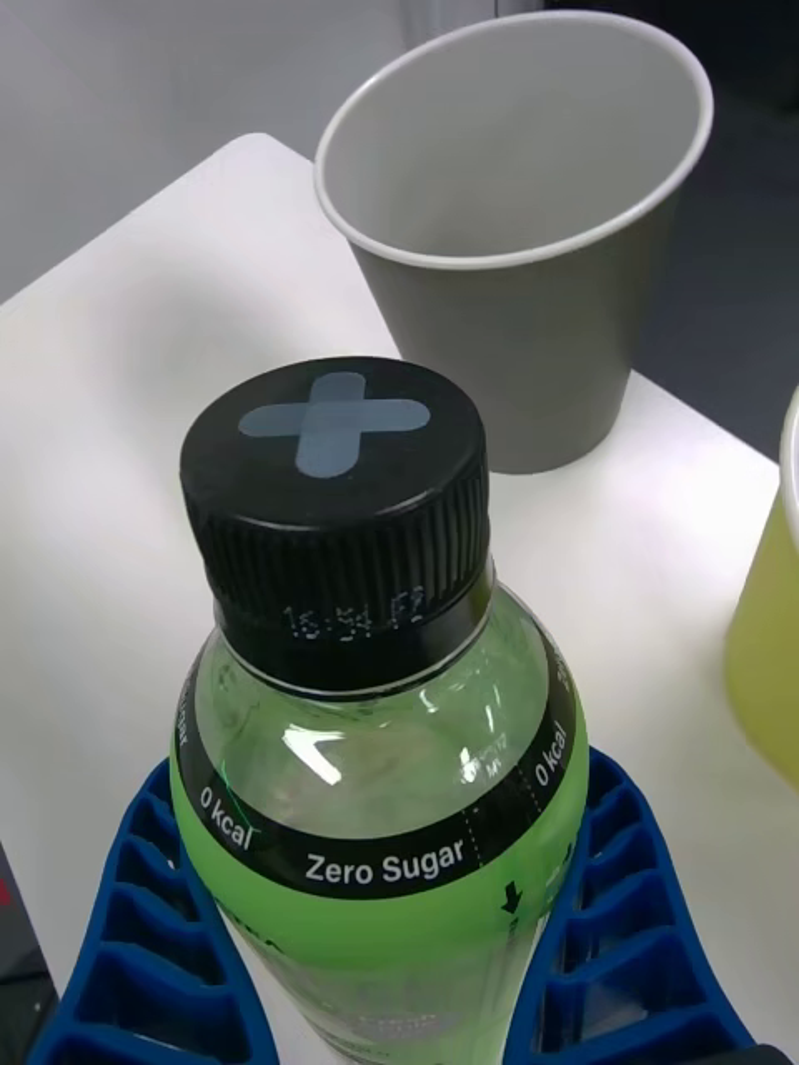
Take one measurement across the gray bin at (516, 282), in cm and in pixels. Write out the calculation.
True size ~ 19.3 cm
Edge pixels: (316, 164), (648, 273)
Size in pixels = sqrt((648 - 316)**2 + (273 - 164)**2) = 349 px
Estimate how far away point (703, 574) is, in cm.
44.4
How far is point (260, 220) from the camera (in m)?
0.733
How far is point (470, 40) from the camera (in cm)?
39.3
